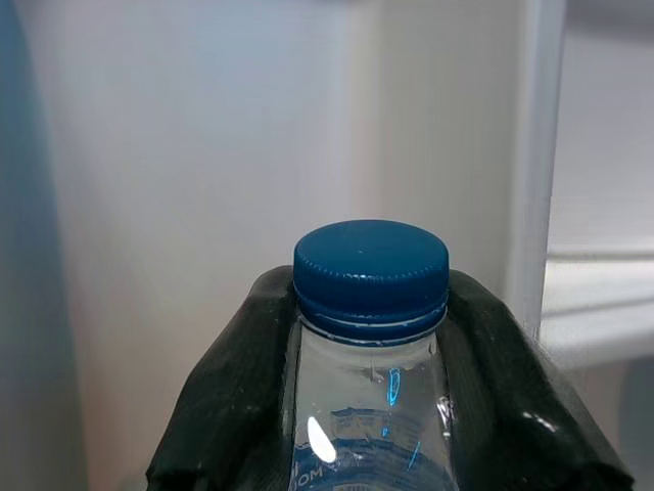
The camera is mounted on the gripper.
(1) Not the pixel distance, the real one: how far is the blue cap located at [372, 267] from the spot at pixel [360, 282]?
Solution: 0.4 centimeters.
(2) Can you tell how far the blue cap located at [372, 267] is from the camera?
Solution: 7.0 centimeters.
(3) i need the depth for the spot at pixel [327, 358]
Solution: 7.5 centimeters.
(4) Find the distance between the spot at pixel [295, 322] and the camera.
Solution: 7.5 centimeters.
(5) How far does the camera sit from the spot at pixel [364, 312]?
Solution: 6.8 centimeters.
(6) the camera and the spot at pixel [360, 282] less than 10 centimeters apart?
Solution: Yes.
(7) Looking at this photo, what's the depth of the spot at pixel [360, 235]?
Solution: 8.4 centimeters.
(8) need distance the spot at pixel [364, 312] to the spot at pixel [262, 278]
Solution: 2.6 centimeters.
